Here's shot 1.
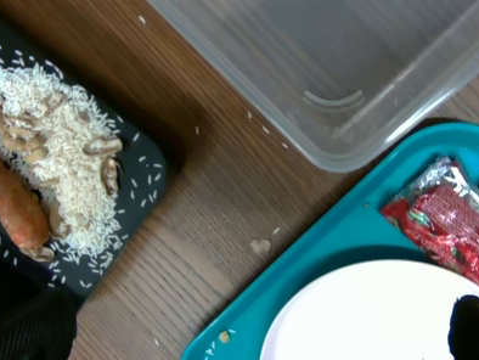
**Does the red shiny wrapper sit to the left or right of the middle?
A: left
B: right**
B

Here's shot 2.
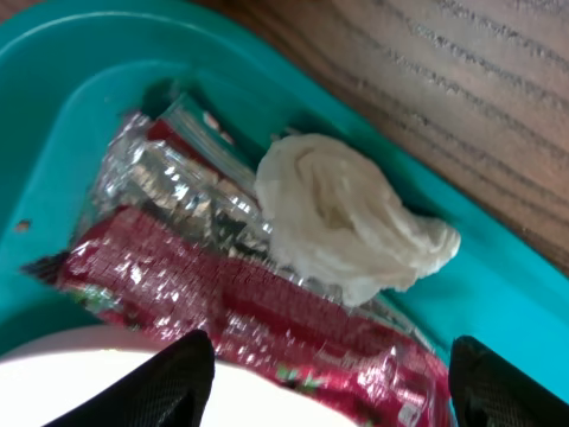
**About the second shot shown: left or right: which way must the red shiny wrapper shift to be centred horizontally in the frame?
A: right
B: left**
A

